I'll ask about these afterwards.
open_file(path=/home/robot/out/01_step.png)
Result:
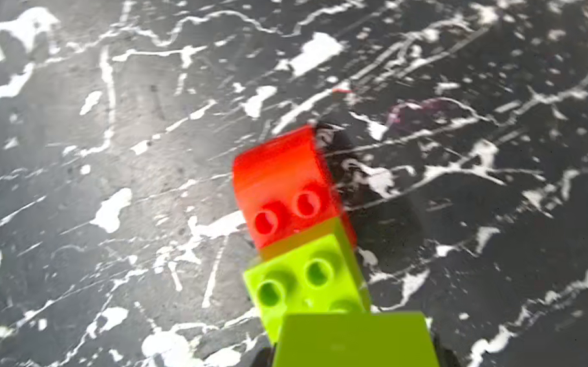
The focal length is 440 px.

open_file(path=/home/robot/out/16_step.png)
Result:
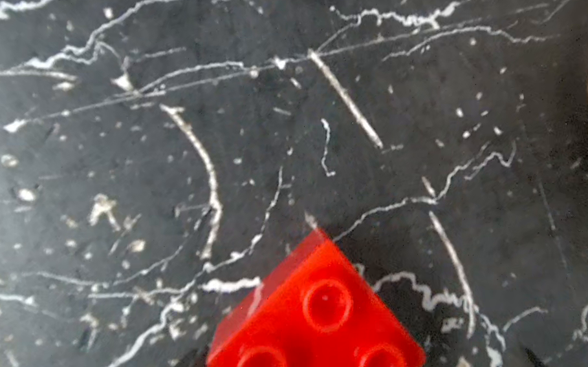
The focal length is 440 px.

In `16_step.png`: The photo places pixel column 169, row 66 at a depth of 0.105 m.
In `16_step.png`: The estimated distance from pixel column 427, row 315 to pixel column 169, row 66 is 0.085 m.
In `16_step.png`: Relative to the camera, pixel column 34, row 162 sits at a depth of 0.106 m.
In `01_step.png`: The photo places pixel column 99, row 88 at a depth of 0.183 m.
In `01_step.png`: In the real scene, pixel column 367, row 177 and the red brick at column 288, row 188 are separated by 0.035 m, point to point.
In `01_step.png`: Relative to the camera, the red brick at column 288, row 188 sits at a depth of 0.155 m.
